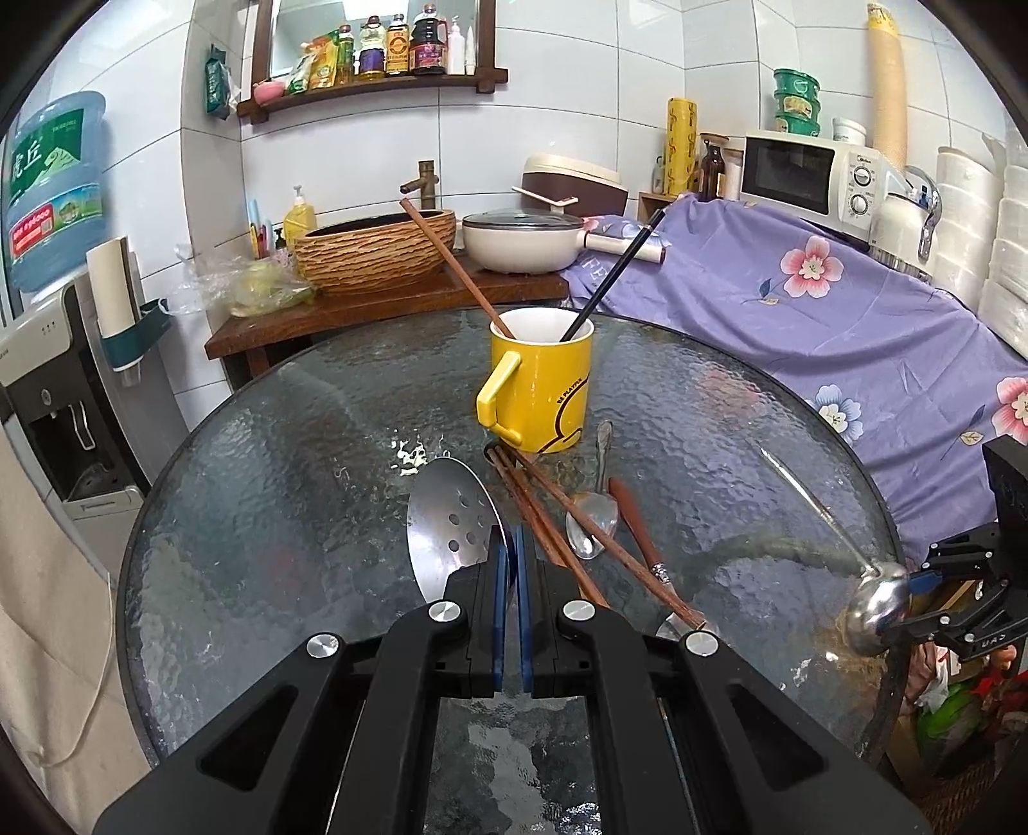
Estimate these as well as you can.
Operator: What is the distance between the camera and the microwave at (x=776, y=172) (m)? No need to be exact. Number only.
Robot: 0.70
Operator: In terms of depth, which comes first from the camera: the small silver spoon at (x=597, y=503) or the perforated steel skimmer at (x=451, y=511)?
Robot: perforated steel skimmer
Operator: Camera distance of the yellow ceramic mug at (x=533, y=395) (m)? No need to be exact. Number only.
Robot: 0.31
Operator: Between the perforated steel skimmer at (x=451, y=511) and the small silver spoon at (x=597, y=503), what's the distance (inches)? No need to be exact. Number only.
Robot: 6
